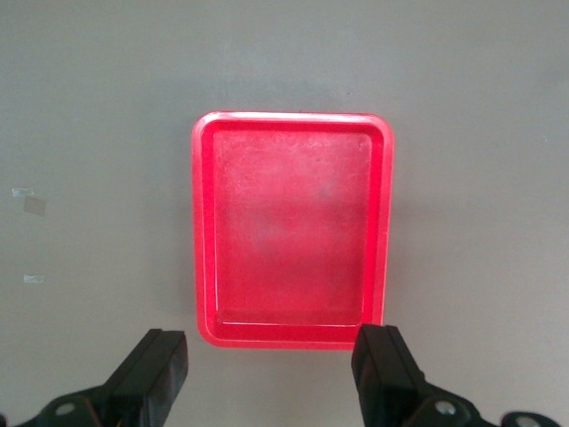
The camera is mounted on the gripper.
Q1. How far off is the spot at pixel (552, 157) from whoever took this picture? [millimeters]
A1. It's 514 millimeters away.

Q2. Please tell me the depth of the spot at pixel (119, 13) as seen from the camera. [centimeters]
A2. It's roughly 50.9 centimeters from the lens.

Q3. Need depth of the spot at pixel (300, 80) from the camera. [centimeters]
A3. Depth: 51.3 centimeters.

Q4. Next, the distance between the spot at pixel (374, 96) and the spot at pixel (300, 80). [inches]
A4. approx 4.0 inches

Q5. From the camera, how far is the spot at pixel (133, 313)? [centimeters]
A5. Roughly 58.7 centimeters from the viewpoint.

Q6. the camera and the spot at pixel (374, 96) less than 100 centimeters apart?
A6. yes

